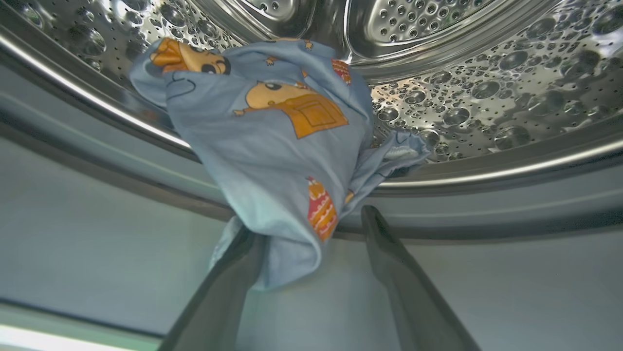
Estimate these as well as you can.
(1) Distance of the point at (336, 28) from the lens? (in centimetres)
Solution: approx. 29.5 centimetres
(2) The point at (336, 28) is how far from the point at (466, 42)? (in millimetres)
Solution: approx. 147 millimetres
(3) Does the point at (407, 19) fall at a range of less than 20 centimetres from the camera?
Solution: no
